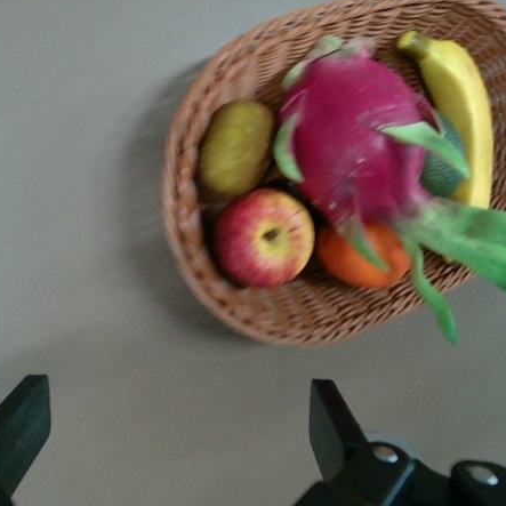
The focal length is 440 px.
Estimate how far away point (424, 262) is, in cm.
38.1
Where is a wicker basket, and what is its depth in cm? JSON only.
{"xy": [312, 311], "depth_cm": 35.2}
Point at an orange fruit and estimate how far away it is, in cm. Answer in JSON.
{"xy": [339, 257], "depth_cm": 33.8}
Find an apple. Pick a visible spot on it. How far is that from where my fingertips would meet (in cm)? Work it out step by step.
Where the fingertips would meet: at (180, 404), depth ≈ 16.4 cm
Apple: at (264, 229), depth ≈ 29.9 cm
Forward = object depth - fingertip depth = 29.9 - 16.4 = 13.5 cm
Right of the fingertips ≈ 4.8 cm
Down from the fingertips ≈ -6.7 cm
Total distance = sqrt(forward^2 + right^2 + down^2) = sqrt(13.5^2 + 4.8^2 + (-6.7)^2) = 15.8 cm
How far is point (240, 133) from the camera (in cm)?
29.7
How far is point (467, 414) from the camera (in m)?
0.469
